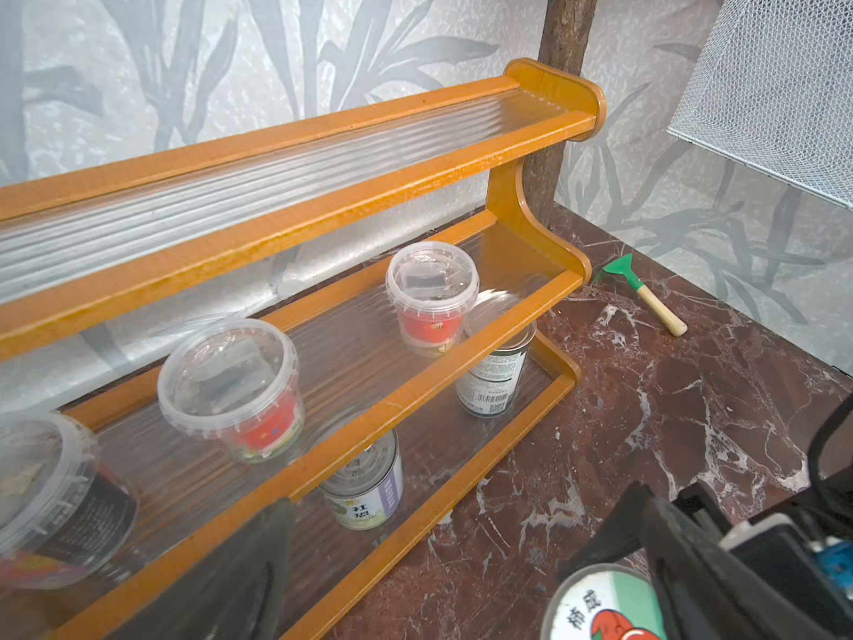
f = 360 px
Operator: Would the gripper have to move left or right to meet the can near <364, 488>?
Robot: left
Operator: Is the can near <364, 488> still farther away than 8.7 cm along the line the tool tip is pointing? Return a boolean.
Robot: true
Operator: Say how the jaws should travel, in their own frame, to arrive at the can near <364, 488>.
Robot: 7.9 cm to the left, then 15.2 cm down, then 13.4 cm forward
